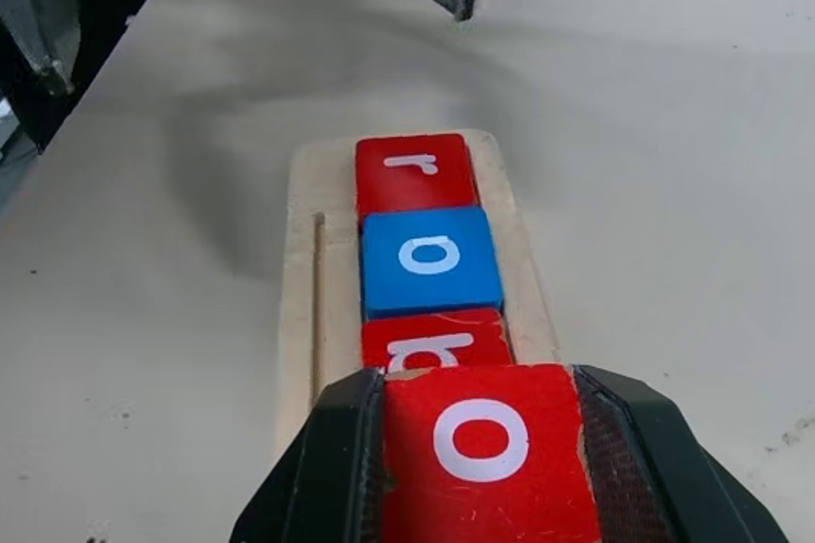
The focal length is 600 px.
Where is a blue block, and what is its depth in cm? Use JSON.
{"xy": [429, 260], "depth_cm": 13.2}
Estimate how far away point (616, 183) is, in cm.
17.0
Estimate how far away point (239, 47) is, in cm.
22.0
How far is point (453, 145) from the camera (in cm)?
15.8
